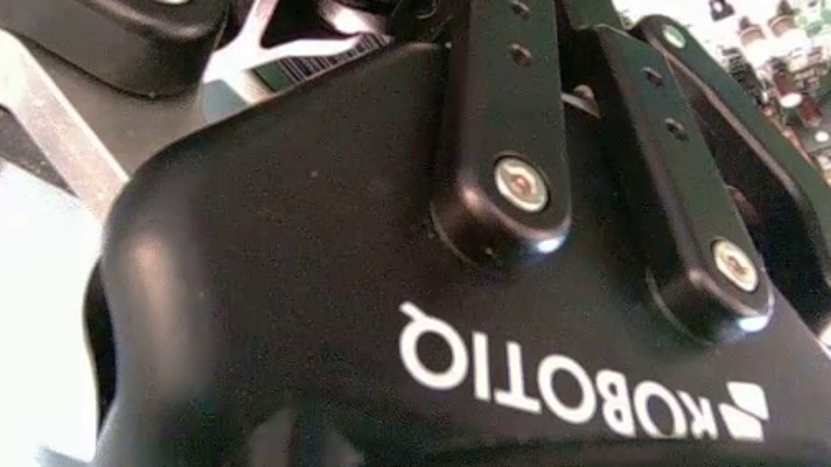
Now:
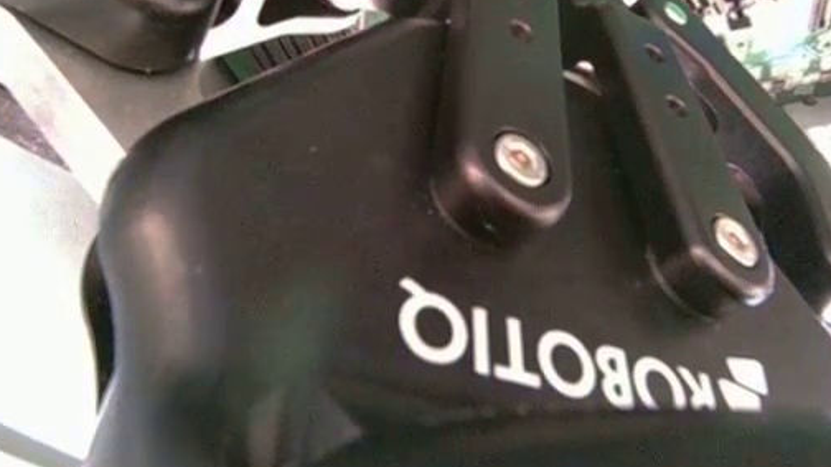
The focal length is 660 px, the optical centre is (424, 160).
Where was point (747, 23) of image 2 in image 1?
out of view
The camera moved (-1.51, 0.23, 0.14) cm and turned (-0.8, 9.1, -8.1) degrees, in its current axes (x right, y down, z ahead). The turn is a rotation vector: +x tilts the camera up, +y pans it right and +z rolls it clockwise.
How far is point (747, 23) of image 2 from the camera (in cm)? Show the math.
Match in image 1: out of view, so can't triangulate
Depth by eye ≈ 23.2 cm
